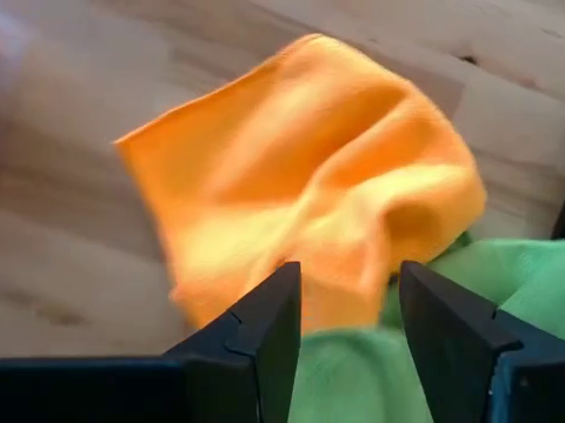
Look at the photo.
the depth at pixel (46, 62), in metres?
Maybe 0.23 m.
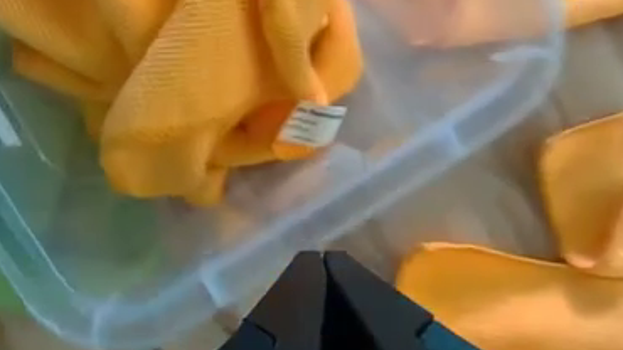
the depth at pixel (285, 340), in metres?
Maybe 0.07 m.
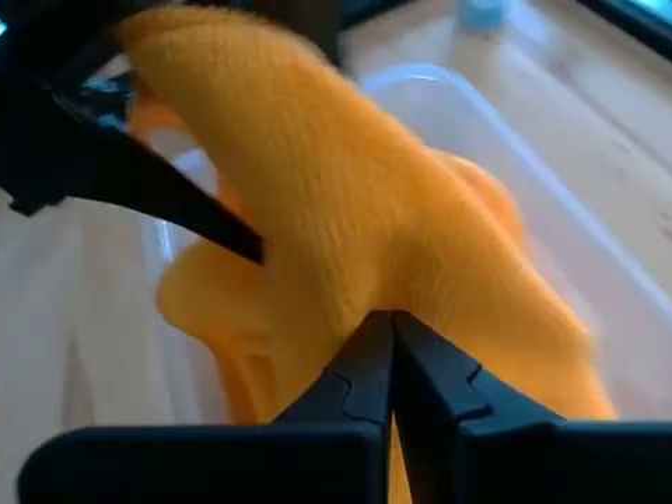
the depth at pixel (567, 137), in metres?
Maybe 0.40 m.
